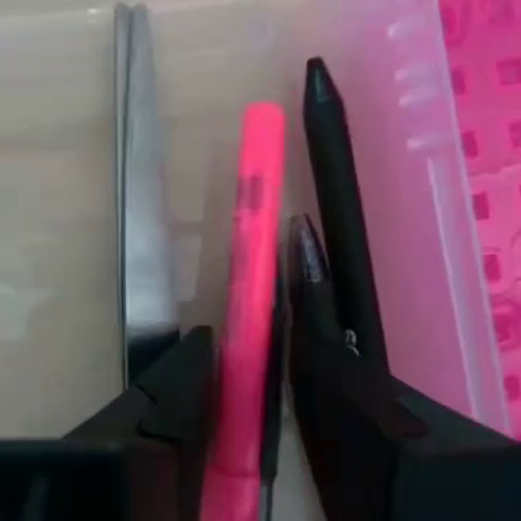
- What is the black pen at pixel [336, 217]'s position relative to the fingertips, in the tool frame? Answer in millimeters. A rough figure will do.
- Right: 18 millimetres; up: 29 millimetres; forward: 2 millimetres
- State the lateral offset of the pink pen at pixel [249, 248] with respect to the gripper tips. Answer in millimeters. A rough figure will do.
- Left: 2 millimetres
